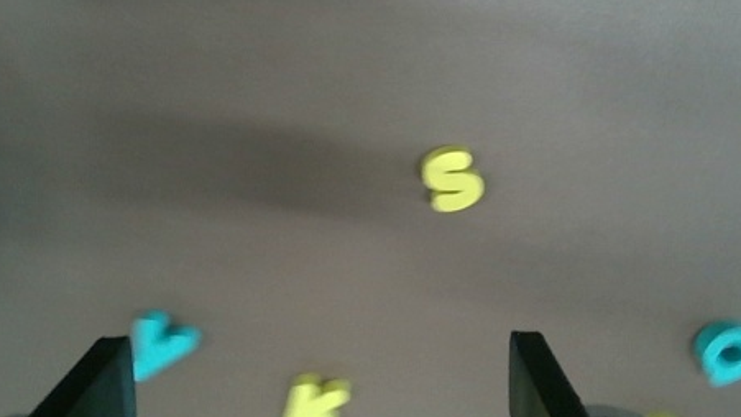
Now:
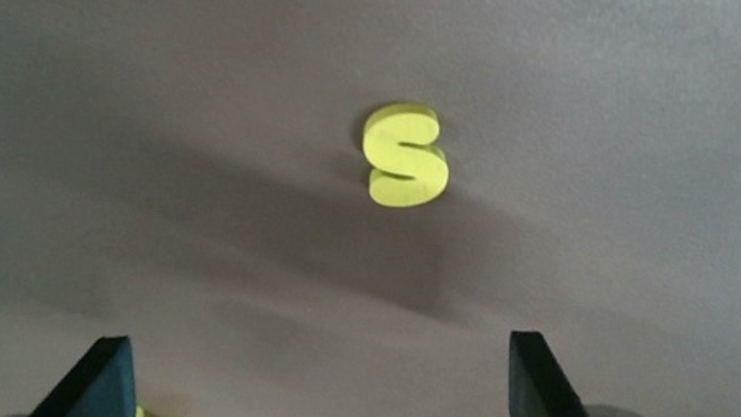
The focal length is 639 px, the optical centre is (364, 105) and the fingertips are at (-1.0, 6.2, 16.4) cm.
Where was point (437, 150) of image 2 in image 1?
[474, 171]
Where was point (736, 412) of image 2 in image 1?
[716, 311]
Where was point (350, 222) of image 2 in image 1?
[423, 226]
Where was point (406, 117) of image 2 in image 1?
[448, 155]
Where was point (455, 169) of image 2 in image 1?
[486, 181]
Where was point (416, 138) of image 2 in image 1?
[457, 167]
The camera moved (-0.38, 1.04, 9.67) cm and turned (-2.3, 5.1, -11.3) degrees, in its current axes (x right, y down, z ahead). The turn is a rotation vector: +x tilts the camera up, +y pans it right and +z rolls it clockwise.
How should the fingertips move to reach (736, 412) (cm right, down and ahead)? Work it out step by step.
Match in image 1: (716, 311)
Lens distortion: small
With the camera's turn undone = (716, 311) rotated by (2.3, -5.1, 11.3) degrees = (600, 331)
Disparity in x = 600 - 736 = -136 px
Pixels from centre = 600 - 364 = 236 px
Depth = (focal length * move right - pixels from centre * move ahead) / disparity = (639 * (-0.38) - 236 * 9.67) / (-136) = (-242.82 - 2282.12) / (-136) = -2524.94 / (-136) = 18.6 cm
Right of the camera ≈ 11.0 cm
Down from the camera ≈ 9.0 cm
Offset = (right, down, depth) - fingertips = (11.0, 9.0, 18.6) - (-1.0, 6.2, 16.4) = (12.0, 2.8, 2.2) cm
Would the fingertips close on that exact spot? no
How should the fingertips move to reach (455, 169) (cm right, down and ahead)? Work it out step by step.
Match in image 1: (486, 181)
Lens distortion: small
With the camera's turn undone = (486, 181) rotated by (2.3, -5.1, 11.3) degrees = (413, 171)
Disparity in x = 413 - 455 = -42 px
Pixels from centre = 413 - 364 = 49 px
Depth = (focal length * move right - pixels from centre * move ahead) / disparity = (639 * (-0.38) - 49 * 9.67) / (-42) = (-242.82 - 473.83) / (-42) = -716.65 / (-42) = 17.1 cm
Right of the camera = (x - centre x) * depth / focal length = (455 - 364) * 17.1 / 639 = 2.4 cm
Down from the camera = (y - centre y) * depth / focal length = (169 - 105) * 17.1 / 639 = 1.7 cm
Offset = (right, down, depth) - fingertips = (2.4, 1.7, 17.1) - (-1.0, 6.2, 16.4) = (3.4, -4.5, 0.7) cm
Would the fingertips close on that exact spot? no
